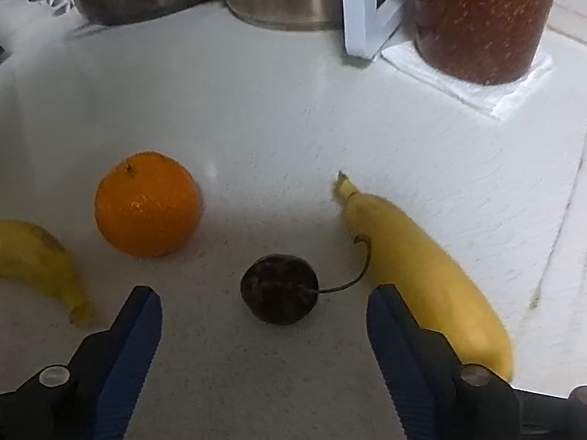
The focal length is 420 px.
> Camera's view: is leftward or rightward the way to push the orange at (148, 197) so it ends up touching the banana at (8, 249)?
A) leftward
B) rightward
A
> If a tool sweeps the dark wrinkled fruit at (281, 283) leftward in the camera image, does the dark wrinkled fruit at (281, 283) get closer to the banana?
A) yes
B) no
A
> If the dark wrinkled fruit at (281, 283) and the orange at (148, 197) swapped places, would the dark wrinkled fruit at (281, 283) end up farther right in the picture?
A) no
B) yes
A
